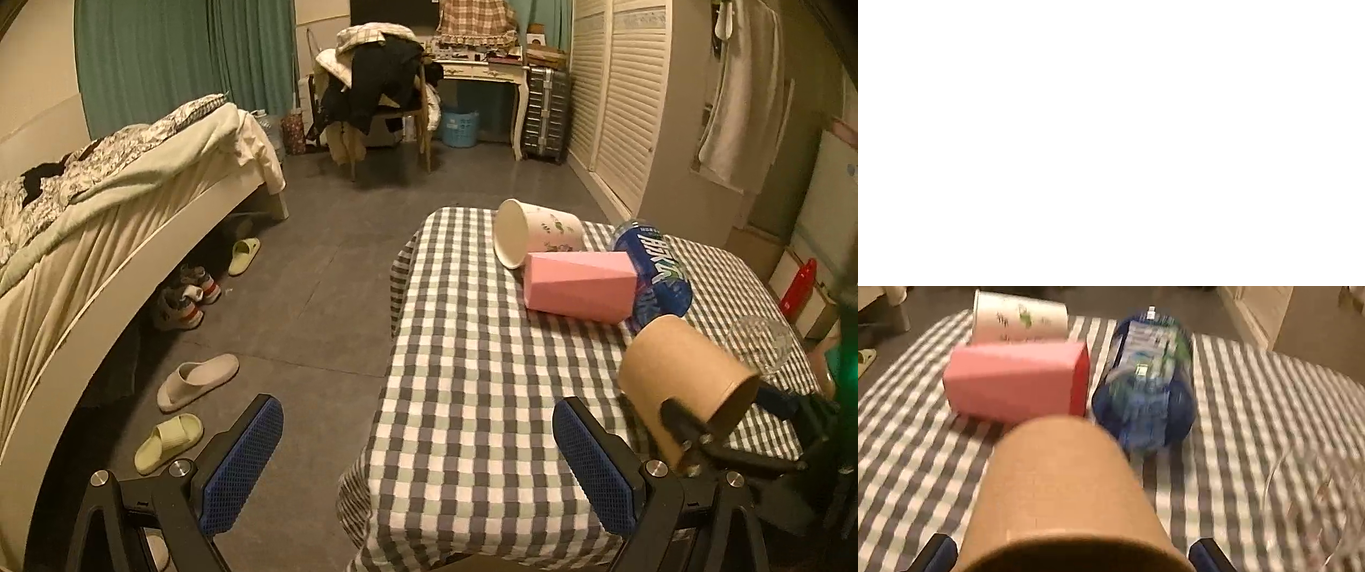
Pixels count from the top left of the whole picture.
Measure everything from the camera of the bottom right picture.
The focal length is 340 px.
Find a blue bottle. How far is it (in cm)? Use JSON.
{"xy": [1146, 381], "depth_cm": 19.0}
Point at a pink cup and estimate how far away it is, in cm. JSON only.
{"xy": [1019, 387], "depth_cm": 21.4}
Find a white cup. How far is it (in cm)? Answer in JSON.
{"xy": [1019, 318], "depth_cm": 26.6}
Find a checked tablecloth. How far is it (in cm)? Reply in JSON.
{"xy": [1267, 409], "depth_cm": 28.6}
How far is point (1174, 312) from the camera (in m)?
1.73
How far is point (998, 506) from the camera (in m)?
0.10
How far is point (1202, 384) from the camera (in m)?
0.30
